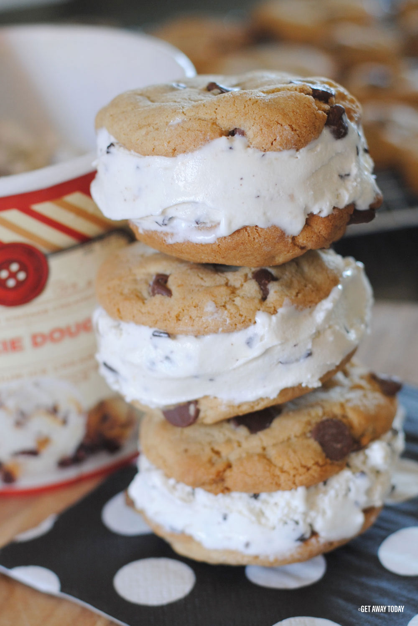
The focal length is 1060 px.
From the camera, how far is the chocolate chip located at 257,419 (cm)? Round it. That's 30 cm.
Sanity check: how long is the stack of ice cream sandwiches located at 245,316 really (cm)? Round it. around 13 cm
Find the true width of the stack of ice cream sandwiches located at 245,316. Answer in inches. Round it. The stack of ice cream sandwiches located at 245,316: about 3 in.
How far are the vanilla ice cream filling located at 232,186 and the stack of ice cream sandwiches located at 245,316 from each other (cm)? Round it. approx 4 cm
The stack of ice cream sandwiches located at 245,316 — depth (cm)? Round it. Somewhere near 28 cm.
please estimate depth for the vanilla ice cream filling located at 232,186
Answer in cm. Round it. Its depth is about 26 cm.
